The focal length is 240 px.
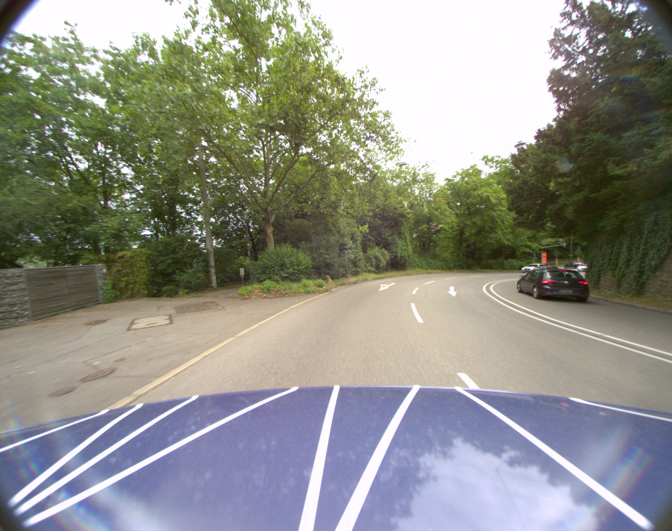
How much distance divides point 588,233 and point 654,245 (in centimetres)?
673

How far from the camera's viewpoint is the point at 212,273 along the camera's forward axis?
14.0 m

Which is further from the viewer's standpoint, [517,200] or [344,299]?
[517,200]

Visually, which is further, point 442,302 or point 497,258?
point 497,258

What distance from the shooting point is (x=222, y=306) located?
9585mm

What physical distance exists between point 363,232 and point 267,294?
13129mm

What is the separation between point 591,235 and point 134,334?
24.3 meters

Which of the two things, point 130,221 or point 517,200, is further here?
point 517,200

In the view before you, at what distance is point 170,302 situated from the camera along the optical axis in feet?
34.0

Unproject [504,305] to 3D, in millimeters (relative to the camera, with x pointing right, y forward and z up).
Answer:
(7050, 9976, -1555)

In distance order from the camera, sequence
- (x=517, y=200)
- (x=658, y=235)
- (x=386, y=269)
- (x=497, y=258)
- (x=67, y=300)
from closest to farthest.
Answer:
(x=67, y=300) < (x=658, y=235) < (x=517, y=200) < (x=386, y=269) < (x=497, y=258)

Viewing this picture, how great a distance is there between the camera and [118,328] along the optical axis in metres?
6.56

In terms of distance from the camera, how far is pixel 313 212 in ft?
56.3

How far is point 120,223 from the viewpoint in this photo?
447 inches

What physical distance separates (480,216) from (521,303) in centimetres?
2609

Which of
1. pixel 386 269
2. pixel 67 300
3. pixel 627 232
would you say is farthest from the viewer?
pixel 386 269

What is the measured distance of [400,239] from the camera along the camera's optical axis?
26162mm

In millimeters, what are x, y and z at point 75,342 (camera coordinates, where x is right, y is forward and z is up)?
(-6132, 5531, -1744)

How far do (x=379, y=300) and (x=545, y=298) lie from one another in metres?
7.08

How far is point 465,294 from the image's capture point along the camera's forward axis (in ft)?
42.5

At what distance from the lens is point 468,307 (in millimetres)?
9202

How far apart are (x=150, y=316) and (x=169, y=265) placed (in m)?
5.17

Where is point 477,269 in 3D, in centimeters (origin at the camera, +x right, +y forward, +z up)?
(2180, 3668, -19)
